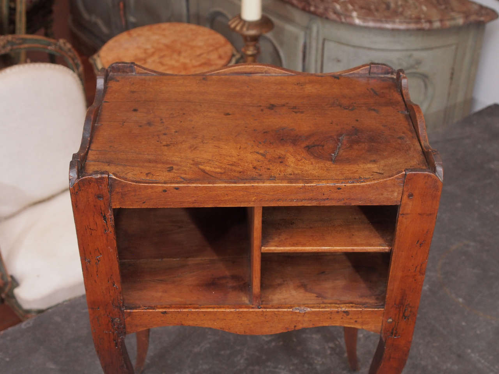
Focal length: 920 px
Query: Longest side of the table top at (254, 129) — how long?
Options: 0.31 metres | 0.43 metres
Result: 0.43 metres
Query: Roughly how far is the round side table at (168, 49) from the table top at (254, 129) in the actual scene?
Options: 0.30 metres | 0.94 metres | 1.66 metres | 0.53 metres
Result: 0.94 metres
